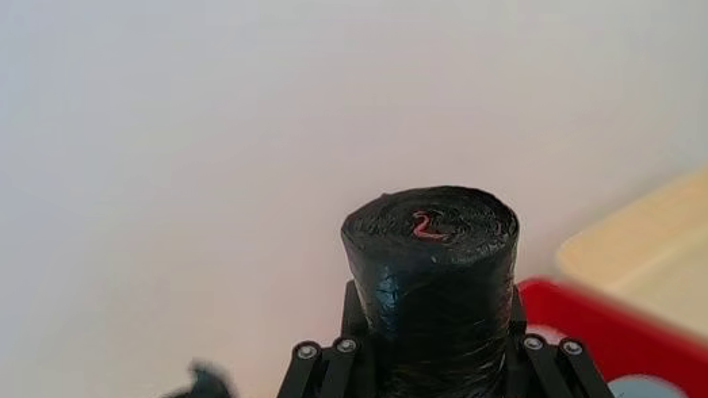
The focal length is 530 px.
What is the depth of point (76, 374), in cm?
33.8
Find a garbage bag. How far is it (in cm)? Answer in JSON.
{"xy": [431, 267], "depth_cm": 12.9}
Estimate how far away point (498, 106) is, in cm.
44.2
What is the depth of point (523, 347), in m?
0.15
